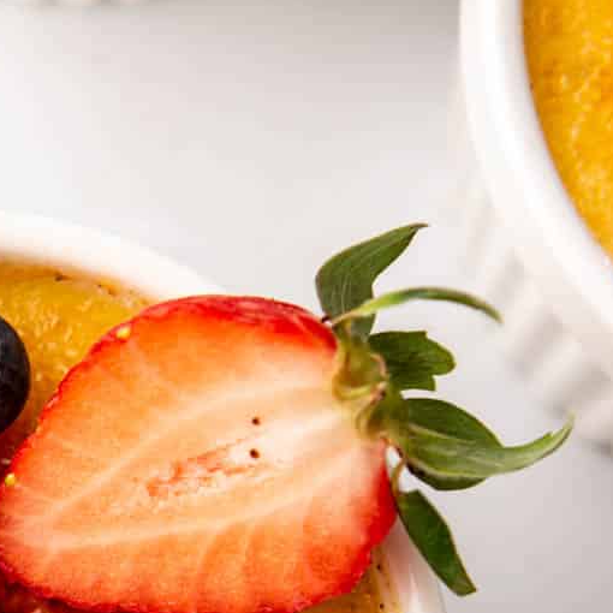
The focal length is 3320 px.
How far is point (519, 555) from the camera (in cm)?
33.4
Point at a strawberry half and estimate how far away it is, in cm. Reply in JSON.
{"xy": [242, 453], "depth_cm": 28.3}
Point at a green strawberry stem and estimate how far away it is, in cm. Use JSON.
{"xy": [409, 399], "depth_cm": 28.4}
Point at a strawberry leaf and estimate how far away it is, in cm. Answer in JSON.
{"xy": [463, 445], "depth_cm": 27.8}
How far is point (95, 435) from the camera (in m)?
0.286
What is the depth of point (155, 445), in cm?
28.5
